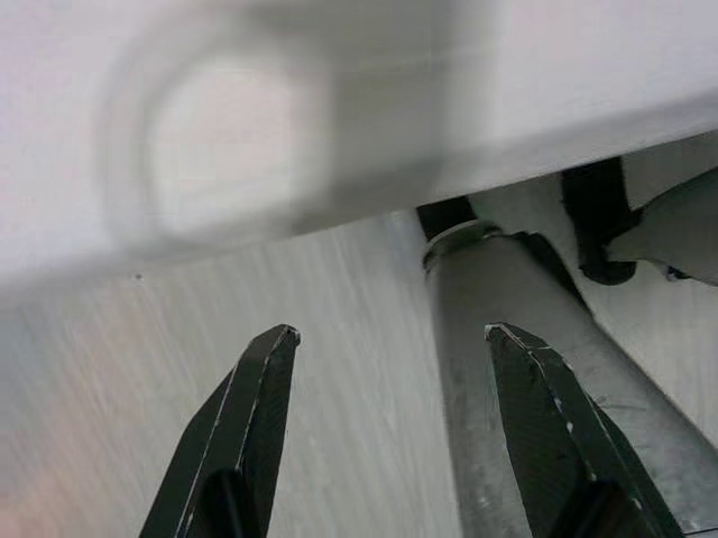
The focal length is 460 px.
The point at x=165, y=332 lies at roughly six hundred eighty-eight millimetres from the camera.
The estimated depth of the point at x=258, y=396 from the camera is seventy-nine millimetres.
The straight-line distance between the point at x=585, y=243 and the point at x=248, y=413 is five hundred ninety-two millimetres.
